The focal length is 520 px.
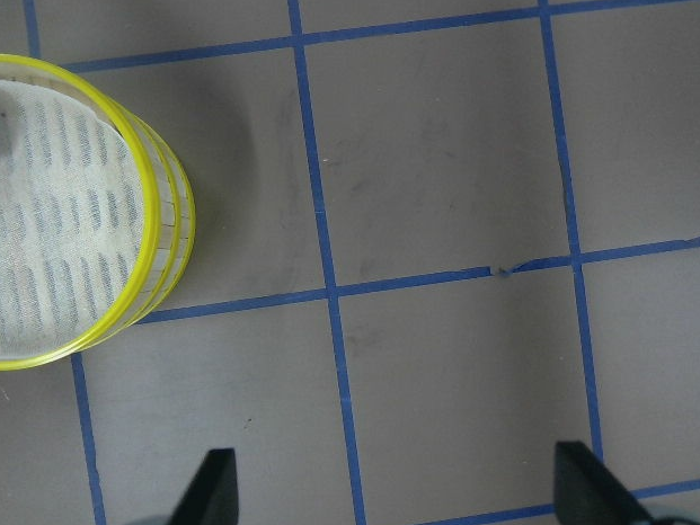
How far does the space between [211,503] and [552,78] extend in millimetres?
493

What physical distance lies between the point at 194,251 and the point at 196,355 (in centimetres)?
9.8

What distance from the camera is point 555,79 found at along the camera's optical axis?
49.2 cm

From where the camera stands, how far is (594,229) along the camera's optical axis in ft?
1.636

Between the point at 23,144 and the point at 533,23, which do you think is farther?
the point at 533,23

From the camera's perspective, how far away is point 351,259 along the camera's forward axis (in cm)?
49.5

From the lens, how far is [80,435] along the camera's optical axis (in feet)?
1.618

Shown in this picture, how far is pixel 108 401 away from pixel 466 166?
40.4 centimetres

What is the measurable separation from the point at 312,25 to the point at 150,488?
463mm

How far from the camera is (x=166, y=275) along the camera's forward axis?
0.419 meters

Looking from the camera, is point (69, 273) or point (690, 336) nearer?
point (69, 273)

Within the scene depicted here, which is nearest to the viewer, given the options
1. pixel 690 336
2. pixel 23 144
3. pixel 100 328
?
pixel 100 328

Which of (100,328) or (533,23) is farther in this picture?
(533,23)

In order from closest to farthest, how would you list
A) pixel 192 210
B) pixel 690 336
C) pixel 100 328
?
pixel 100 328
pixel 192 210
pixel 690 336

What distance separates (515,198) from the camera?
1.624 ft

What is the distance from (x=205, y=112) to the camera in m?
0.488

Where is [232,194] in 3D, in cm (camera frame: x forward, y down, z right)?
(49.1, -6.4, -11.0)

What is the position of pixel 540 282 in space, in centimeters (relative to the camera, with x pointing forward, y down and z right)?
(50.0, 1.9, 18.4)

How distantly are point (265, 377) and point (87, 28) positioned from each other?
364 mm

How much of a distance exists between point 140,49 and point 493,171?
1.145ft

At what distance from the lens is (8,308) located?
410 mm

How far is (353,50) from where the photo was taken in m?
0.489

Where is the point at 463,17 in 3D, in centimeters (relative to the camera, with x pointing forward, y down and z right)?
(48.9, -23.2, 10.7)
